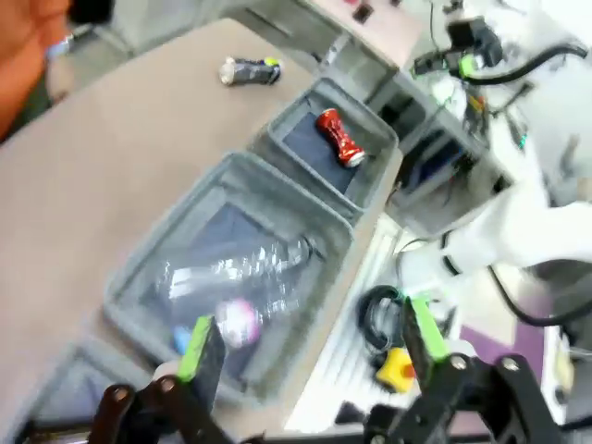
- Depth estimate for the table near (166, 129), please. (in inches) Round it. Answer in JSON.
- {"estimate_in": 21}
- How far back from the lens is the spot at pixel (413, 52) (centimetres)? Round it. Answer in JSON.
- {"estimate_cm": 176}
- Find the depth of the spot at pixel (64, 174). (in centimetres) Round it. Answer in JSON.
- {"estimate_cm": 41}
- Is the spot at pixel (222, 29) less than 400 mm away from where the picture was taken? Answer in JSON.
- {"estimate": false}
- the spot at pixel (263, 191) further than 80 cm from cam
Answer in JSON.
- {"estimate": false}
